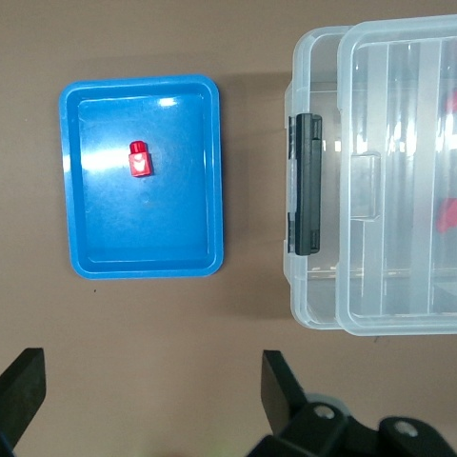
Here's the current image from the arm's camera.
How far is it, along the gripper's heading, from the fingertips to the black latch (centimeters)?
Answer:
Estimated 31.1 centimeters.
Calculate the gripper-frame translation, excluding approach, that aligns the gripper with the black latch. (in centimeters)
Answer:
Correction is 17.7 centimeters to the right and 9.3 centimeters up.
